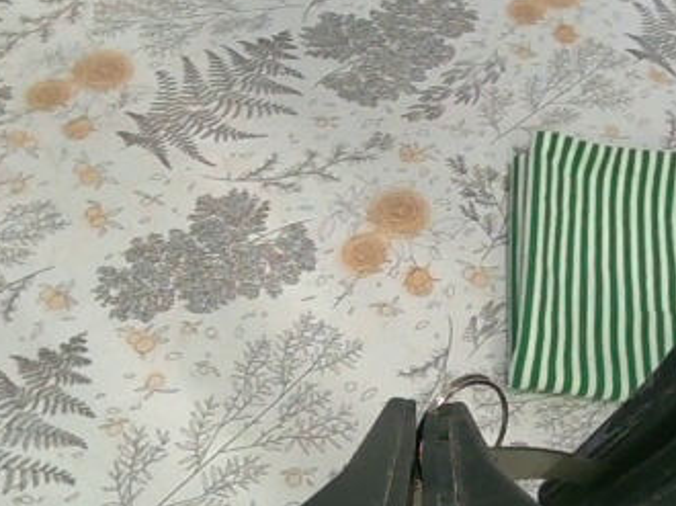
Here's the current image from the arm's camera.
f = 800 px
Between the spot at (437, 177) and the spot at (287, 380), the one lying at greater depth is the spot at (437, 177).
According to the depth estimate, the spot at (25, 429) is 43 centimetres from the camera.
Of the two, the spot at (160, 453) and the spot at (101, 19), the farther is the spot at (101, 19).
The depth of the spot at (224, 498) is 41 centimetres.
